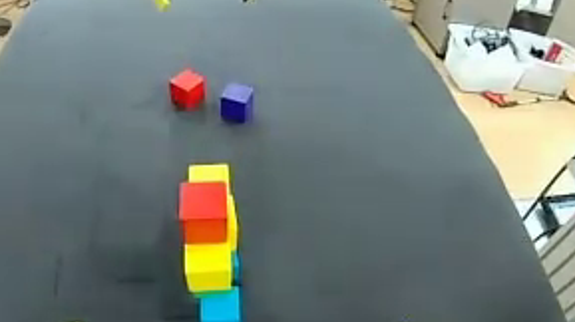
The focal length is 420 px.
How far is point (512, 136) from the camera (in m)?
1.647
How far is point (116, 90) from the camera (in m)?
0.524
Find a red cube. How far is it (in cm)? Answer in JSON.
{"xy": [203, 199], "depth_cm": 27.0}
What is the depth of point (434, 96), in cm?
54.0
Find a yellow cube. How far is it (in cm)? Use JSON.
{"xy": [207, 261], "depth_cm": 27.4}
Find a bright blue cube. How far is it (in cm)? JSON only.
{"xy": [221, 309], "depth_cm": 31.1}
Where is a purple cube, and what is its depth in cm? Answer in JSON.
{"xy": [239, 96], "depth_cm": 47.2}
